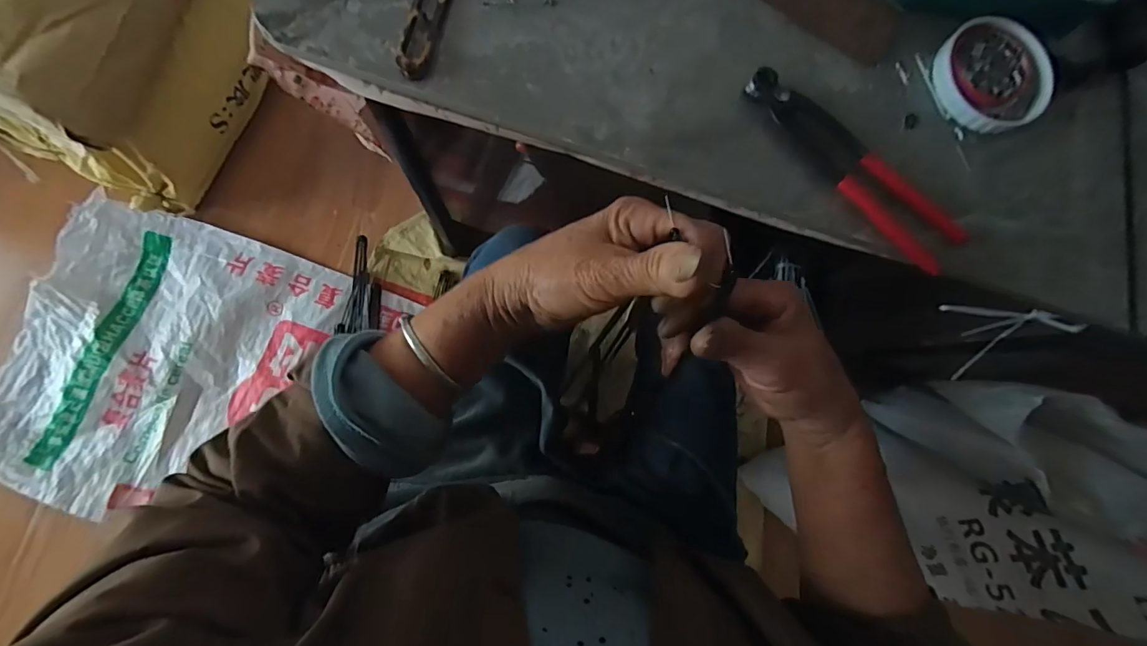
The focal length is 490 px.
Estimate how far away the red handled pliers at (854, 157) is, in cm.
35.8
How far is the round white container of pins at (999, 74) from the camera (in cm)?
38.0
